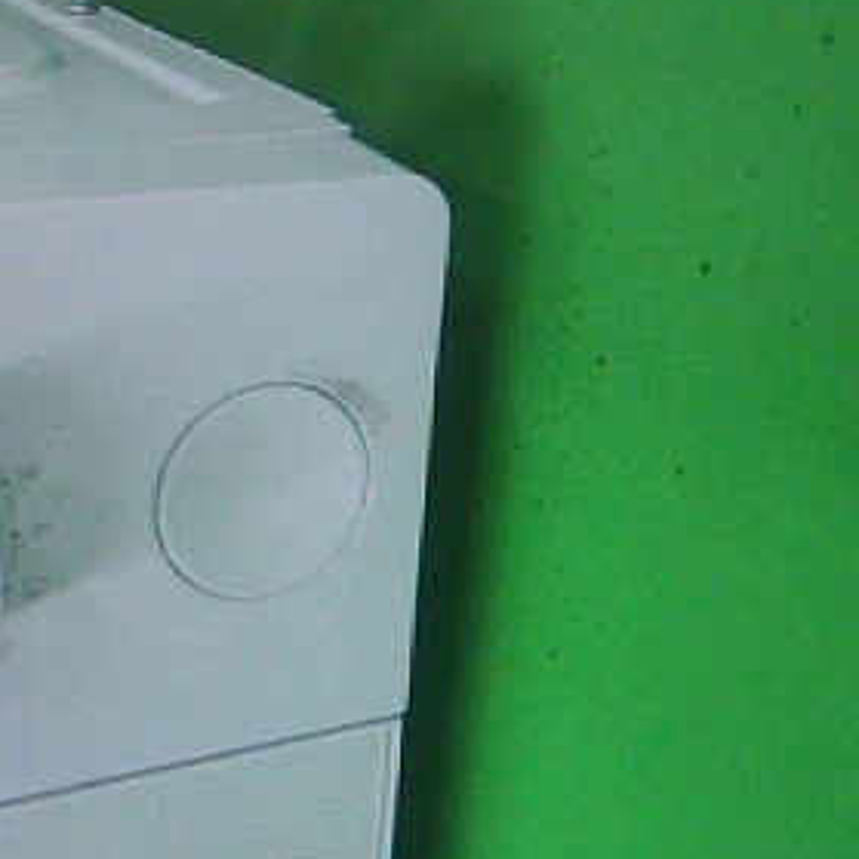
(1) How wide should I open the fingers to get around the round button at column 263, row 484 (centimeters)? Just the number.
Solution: 3.6
